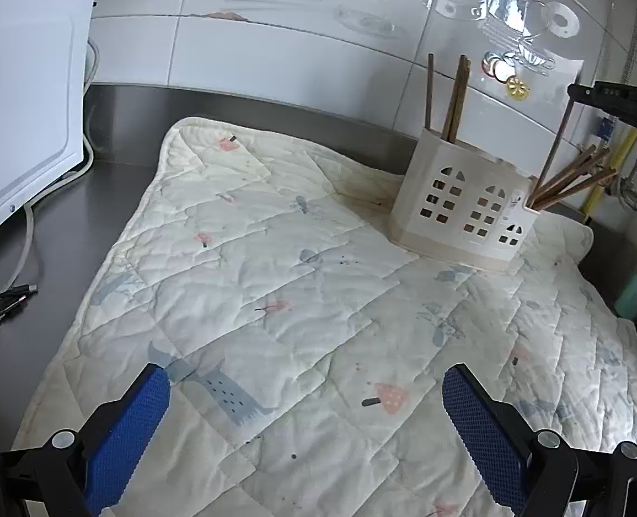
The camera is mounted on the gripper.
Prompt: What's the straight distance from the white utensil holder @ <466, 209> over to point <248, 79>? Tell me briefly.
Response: A string stretched from the white utensil holder @ <466, 209> to point <248, 79> would measure 33 cm.

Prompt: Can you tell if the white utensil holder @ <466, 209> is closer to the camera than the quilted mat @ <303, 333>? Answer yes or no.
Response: No

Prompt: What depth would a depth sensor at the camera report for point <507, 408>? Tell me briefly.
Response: Point <507, 408> appears at a camera distance of 8 cm.

